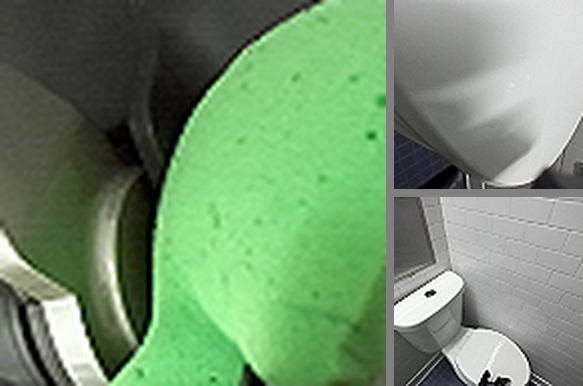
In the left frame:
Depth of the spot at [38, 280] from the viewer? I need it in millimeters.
134mm
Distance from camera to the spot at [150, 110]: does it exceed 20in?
no
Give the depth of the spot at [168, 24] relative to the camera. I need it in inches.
8.1in
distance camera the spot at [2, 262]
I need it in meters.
0.129m
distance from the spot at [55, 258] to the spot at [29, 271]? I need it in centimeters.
1.0cm
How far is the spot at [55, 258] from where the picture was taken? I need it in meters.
0.138m
